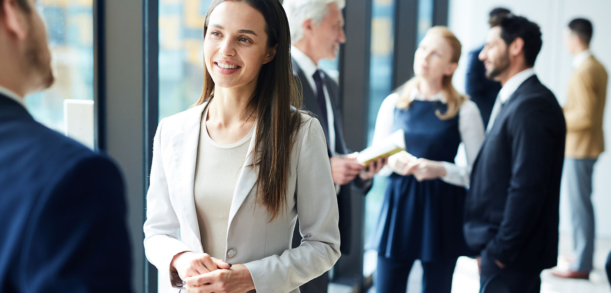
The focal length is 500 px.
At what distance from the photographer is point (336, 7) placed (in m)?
2.32

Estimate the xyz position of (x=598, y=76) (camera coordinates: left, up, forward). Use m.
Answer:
(-2.81, 0.67, 4.81)

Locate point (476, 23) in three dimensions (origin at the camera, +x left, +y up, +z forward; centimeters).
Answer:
(-235, 169, 686)

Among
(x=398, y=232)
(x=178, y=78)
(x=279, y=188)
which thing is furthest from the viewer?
(x=398, y=232)

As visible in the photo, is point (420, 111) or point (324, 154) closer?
point (324, 154)

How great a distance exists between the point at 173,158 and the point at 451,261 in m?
1.88

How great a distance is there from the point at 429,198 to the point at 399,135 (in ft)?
1.59

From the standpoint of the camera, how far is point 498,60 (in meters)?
2.66

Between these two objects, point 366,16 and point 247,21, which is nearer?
point 247,21

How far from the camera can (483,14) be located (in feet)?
22.4

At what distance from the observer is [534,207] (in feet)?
7.32

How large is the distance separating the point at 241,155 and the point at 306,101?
74 centimetres

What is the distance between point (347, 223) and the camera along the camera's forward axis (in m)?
2.16

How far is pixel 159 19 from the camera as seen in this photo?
1.72 meters

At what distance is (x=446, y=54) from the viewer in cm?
289

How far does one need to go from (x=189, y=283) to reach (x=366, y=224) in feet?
12.7

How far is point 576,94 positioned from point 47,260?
5309 mm

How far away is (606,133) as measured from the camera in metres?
6.36

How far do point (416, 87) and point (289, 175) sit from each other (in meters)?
1.78

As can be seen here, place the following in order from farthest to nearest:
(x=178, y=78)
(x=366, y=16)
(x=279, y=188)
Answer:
(x=366, y=16) > (x=178, y=78) > (x=279, y=188)

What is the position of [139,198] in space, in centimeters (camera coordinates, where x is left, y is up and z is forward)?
(56, -17, 168)

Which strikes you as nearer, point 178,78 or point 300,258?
point 300,258

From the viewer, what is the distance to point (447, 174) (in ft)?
8.87
